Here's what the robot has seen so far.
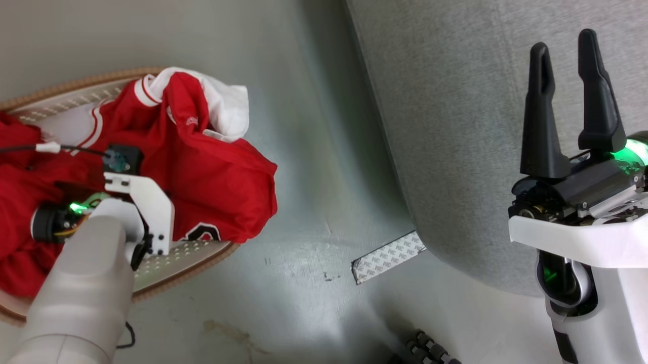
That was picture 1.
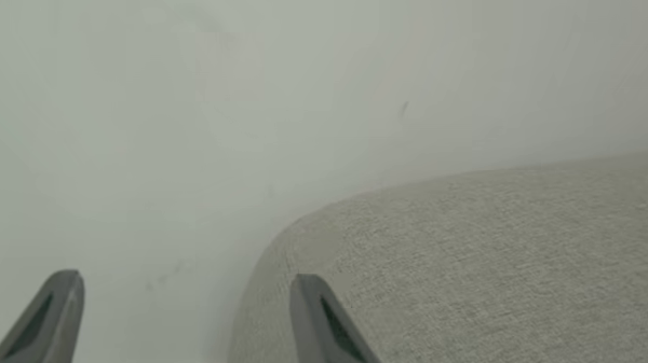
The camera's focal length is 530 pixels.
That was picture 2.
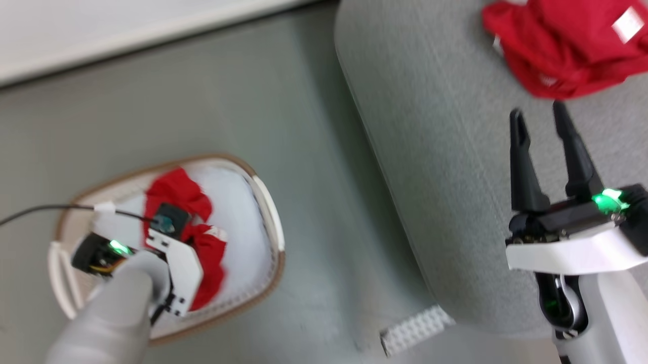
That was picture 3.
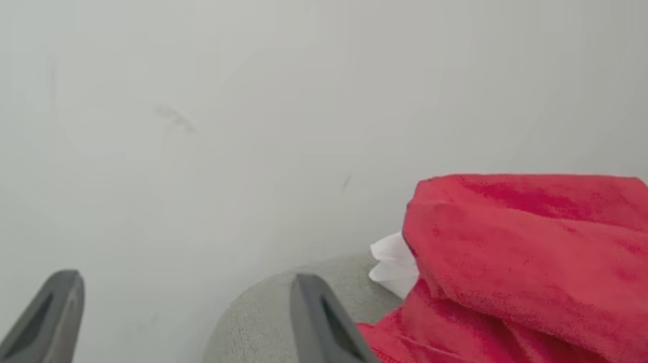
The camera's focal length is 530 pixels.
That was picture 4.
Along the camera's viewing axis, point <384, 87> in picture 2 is 18.4 in out.
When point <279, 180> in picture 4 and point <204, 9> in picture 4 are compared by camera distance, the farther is point <279, 180> in picture 4.
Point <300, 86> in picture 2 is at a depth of 17.6 in.
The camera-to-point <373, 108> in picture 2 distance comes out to 18.6 in.
